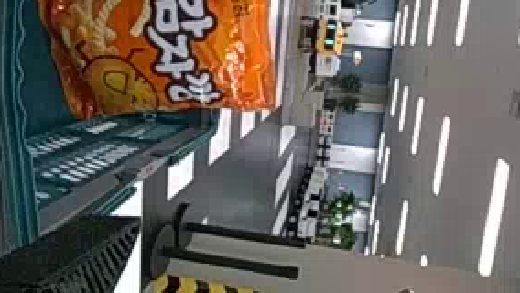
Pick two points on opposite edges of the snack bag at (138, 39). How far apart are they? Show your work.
Physical size ≈ 21.6 cm
Edge pixels: (52, 48), (265, 26)
Apparent size = √((265 - 52)² + (48 - 26)²) = 214 px
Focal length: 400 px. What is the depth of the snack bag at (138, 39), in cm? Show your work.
Distance = focal length · physical size / apparent size = 400 · 21.6 / 214 = 40.4 cm
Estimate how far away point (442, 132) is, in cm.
639.5
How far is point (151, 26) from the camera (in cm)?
37.5
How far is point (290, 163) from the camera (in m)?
8.35
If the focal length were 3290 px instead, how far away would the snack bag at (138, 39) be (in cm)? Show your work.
Distance = focal length · physical size / apparent size = 3290 · 21.6 / 214 = 332.1 cm
